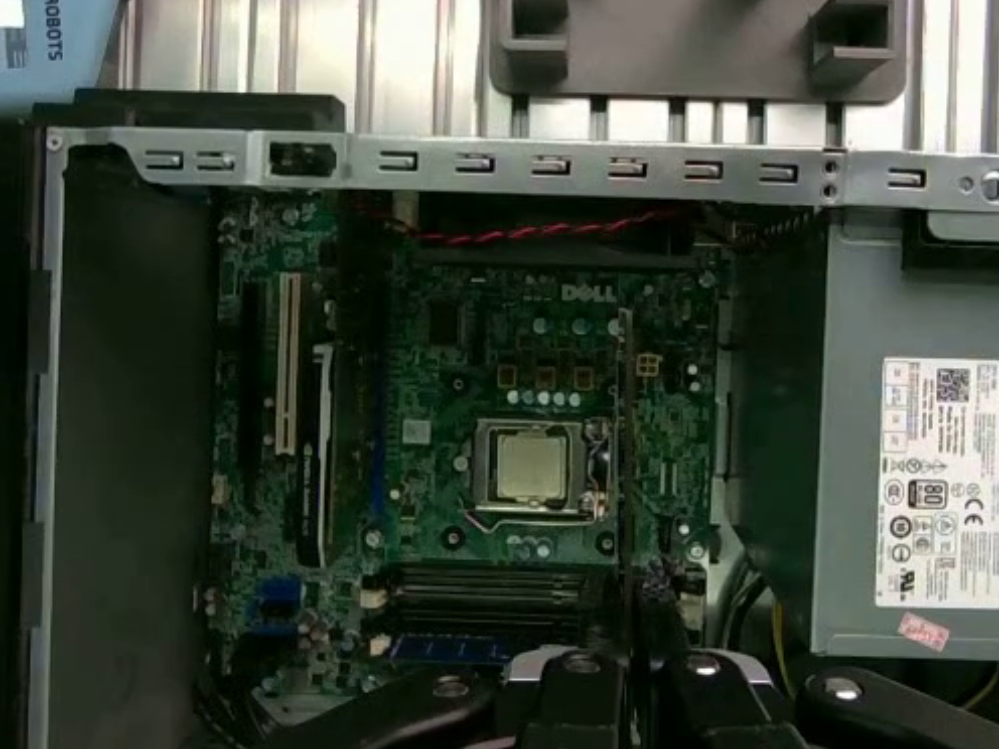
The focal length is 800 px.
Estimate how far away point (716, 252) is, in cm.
38.7
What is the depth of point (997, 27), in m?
0.40
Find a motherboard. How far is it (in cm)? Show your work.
Pixel: (427, 407)
Opposite edges: (213, 448), (712, 466)
Size in pixels = √((712 − 213)² + (466 − 448)²) = 499 px
Actual size ≈ 24.3 cm
Depth = focal length × actual size ÷ size in pixels = 800 × 24.3 ÷ 499 = 39.0 cm
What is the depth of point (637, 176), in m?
0.23
